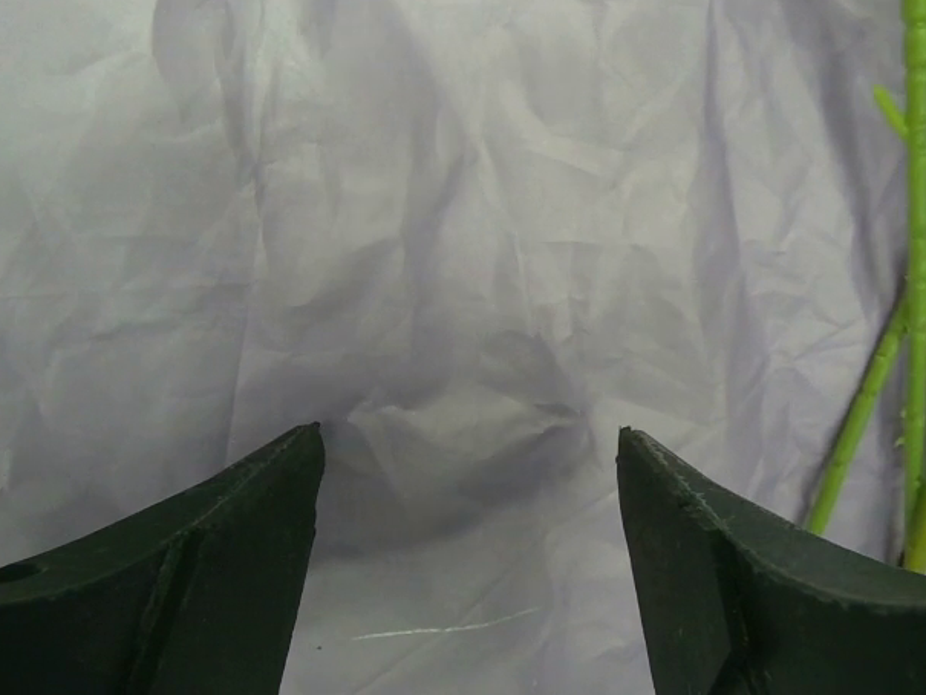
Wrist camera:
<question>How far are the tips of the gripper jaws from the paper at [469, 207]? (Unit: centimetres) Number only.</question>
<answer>5.3</answer>
